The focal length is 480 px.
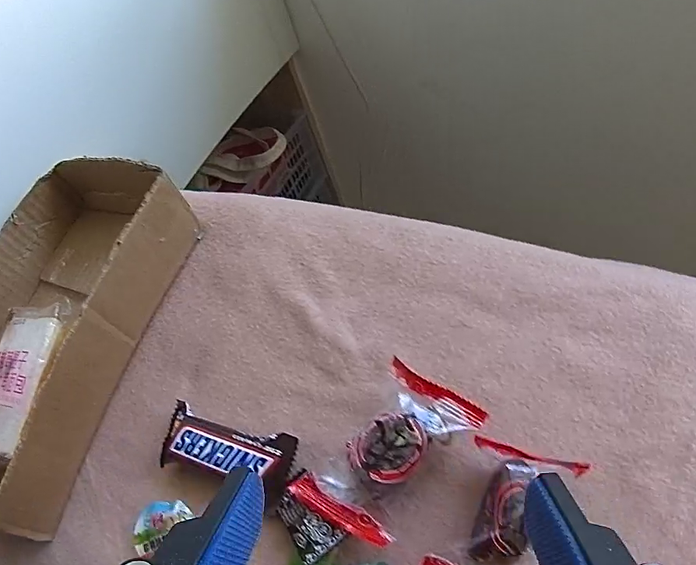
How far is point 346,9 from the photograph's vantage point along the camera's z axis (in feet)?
1.981

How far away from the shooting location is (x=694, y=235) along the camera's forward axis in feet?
2.093

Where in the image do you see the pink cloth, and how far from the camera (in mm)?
(657, 410), 199 mm

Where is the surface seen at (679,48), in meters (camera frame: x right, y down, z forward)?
(0.383, -0.304, 0.427)

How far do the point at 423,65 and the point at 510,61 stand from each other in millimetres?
126

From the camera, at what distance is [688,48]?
0.420 metres

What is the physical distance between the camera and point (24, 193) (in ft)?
1.268

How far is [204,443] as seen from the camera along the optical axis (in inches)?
9.11

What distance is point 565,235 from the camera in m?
0.789

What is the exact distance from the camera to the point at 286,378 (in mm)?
262

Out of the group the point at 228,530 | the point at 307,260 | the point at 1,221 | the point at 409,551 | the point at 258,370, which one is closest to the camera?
the point at 228,530

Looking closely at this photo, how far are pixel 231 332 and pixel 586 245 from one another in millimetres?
709

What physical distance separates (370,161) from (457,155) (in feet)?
0.554

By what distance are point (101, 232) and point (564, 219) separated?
0.697 metres

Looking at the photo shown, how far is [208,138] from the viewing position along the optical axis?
0.613 metres

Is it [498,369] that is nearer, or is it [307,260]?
[498,369]

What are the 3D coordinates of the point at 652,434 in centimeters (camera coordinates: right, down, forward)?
(15.0, 7.1, 19.3)

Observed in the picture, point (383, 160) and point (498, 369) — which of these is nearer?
point (498, 369)
